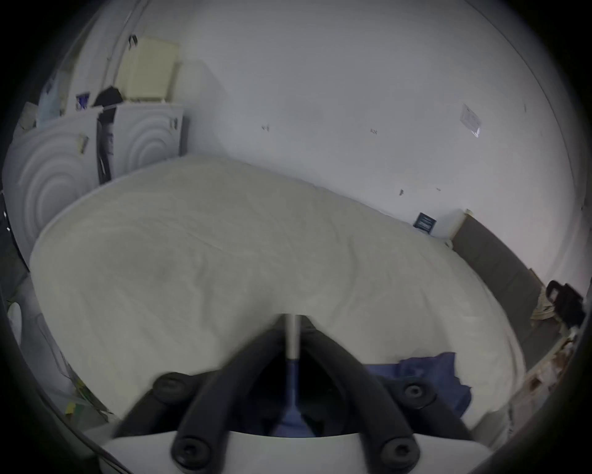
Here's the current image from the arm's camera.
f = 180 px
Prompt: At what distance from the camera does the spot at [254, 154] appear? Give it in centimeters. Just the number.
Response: 105.7

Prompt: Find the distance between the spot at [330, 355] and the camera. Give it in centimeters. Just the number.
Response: 6.4

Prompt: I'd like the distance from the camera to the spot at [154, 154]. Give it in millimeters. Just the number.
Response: 754

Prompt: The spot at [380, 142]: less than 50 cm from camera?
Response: No

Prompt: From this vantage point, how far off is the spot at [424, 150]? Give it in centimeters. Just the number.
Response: 85.1

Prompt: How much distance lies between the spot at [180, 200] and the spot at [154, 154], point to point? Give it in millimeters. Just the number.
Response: 695

